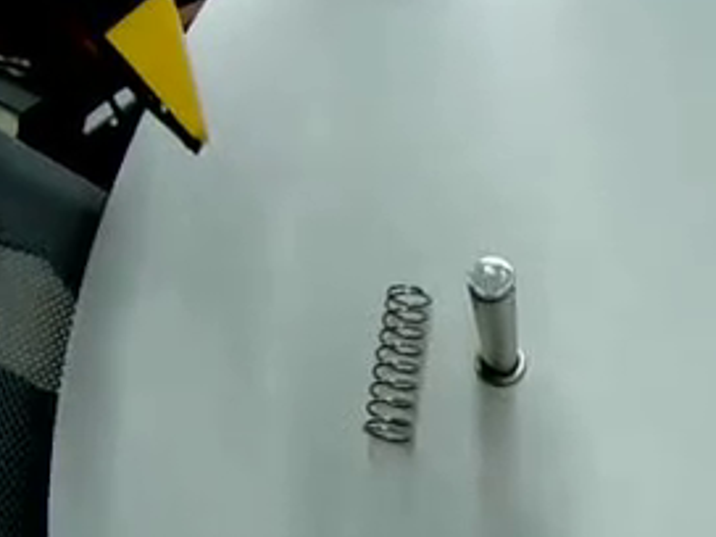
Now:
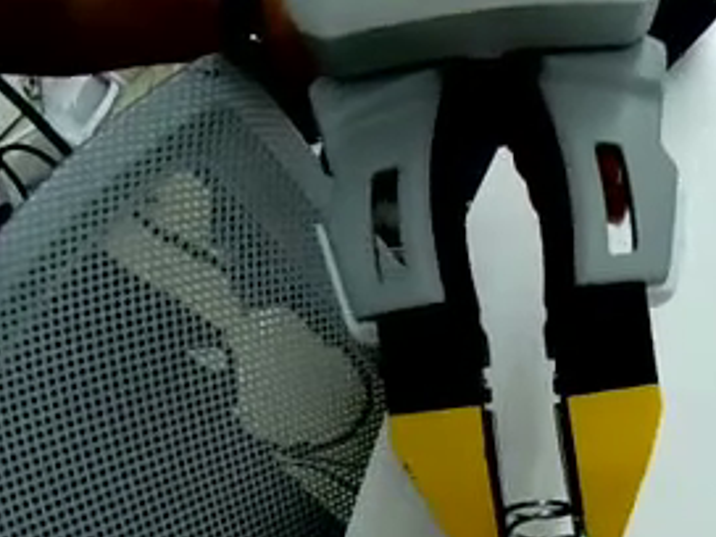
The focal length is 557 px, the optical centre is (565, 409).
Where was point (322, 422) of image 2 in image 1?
[41, 339]
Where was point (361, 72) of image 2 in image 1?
moved
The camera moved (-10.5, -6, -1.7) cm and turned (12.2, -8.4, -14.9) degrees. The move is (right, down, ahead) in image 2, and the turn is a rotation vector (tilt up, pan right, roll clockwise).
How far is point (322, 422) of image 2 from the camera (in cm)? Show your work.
Match in image 1: (41, 339)
Lens distortion: too large to triangulate
Depth by eye: about 24.4 cm
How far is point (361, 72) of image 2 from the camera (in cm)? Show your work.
Match in image 1: it moved, so can't triangulate
Depth by eye: about 10.3 cm
